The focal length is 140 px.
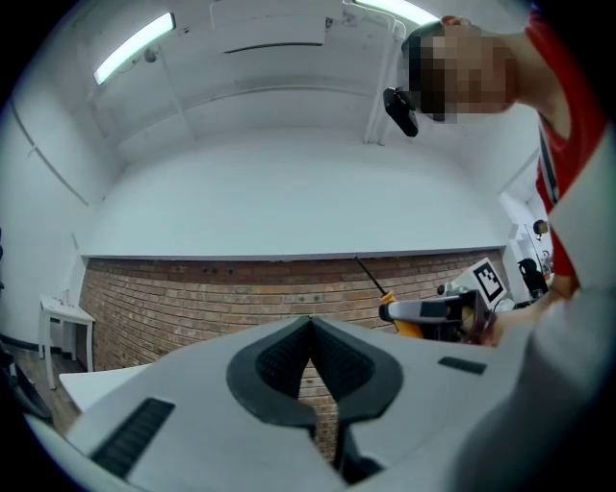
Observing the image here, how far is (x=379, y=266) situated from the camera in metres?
0.924

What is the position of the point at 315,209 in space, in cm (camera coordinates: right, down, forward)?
(4.9, -24.1, 94.0)

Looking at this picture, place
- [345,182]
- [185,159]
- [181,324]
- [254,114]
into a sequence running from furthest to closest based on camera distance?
[254,114] → [185,159] → [345,182] → [181,324]

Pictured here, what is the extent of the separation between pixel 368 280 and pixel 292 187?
830mm

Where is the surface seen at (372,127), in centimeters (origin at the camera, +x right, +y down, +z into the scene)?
(71.1, -131.4, 127.1)

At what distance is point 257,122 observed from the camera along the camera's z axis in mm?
1431

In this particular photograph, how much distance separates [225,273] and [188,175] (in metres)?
1.073

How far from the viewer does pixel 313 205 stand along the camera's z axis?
3.127ft

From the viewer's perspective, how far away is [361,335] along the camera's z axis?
7.8 cm

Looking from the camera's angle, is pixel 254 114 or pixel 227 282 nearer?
pixel 227 282

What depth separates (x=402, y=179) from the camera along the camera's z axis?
3.863 ft

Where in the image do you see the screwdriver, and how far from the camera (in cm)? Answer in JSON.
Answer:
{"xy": [410, 330], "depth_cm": 16.0}

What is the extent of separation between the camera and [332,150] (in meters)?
1.297

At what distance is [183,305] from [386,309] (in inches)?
44.18

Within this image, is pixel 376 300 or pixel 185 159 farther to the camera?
pixel 185 159

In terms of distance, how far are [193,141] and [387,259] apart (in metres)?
2.598

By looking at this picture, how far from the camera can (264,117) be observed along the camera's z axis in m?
1.390

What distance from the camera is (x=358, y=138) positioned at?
4.848 ft
